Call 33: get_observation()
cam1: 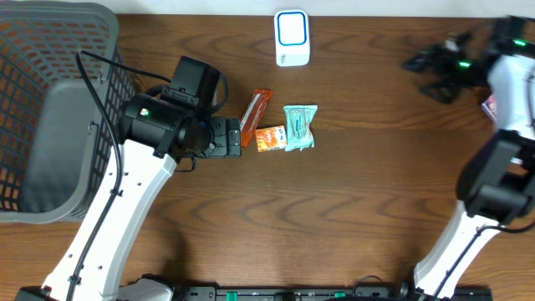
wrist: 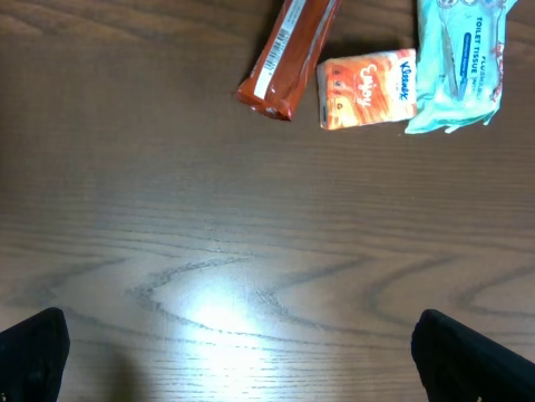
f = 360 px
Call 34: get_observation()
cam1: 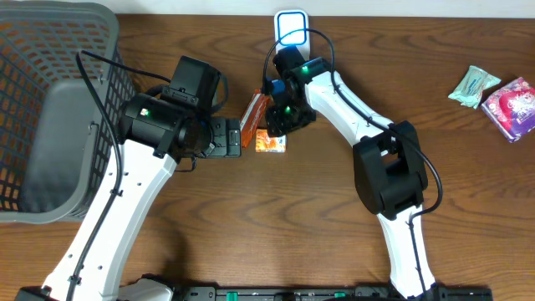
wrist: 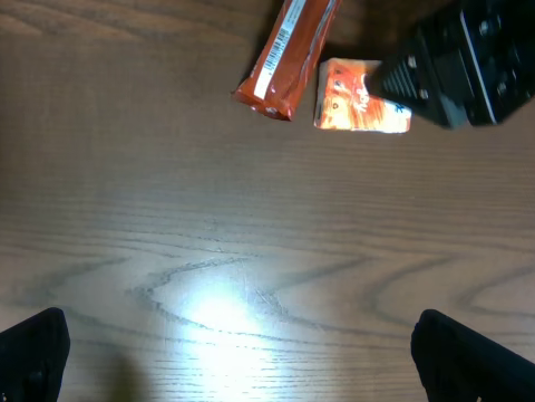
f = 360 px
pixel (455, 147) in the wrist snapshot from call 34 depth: 33.7 cm
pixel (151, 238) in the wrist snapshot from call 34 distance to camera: 31.0 cm
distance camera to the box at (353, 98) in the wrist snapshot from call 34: 28.7 cm
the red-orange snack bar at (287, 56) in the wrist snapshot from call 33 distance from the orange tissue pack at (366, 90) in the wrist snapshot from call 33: 6.7 cm
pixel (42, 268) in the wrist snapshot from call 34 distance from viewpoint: 30.0 cm
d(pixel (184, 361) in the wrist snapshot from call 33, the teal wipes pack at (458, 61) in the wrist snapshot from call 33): 34.2 cm
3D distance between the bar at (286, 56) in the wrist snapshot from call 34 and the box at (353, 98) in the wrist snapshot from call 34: 6.1 cm
